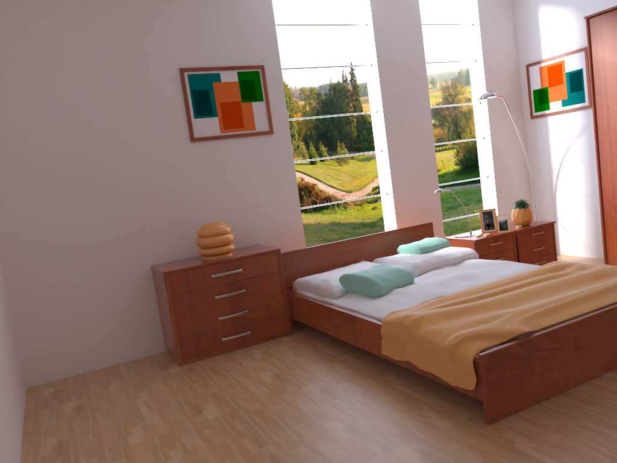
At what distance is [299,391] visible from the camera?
9.10 feet

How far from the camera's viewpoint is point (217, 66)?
153 inches

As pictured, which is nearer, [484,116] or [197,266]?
[197,266]

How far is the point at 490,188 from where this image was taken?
5.20 m

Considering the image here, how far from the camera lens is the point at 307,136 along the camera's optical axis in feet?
21.4

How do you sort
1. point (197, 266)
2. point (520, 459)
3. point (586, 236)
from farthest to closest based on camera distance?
point (586, 236) → point (197, 266) → point (520, 459)

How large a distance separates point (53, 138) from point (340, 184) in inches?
152

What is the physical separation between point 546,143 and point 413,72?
153 cm

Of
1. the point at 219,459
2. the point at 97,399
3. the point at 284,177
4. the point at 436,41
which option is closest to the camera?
the point at 219,459

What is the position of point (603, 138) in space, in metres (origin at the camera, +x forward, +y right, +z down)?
(4.09, 2.26, -0.71)

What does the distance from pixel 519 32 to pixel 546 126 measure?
958 millimetres

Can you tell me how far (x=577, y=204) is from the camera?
4.91 metres

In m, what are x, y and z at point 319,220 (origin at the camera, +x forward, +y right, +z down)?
(6.63, 0.13, -0.13)

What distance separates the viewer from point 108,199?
3.58 metres

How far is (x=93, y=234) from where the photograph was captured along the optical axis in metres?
3.55

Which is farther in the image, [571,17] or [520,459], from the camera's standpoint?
[571,17]

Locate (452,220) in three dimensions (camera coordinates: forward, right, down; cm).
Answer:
(705, 190, -14)

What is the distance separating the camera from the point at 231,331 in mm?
3577

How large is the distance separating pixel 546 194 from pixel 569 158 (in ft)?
1.42

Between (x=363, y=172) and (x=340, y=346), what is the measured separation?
373 centimetres

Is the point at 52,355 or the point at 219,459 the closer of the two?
the point at 219,459

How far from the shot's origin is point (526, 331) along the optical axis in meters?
2.27

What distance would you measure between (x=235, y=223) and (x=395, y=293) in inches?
54.4
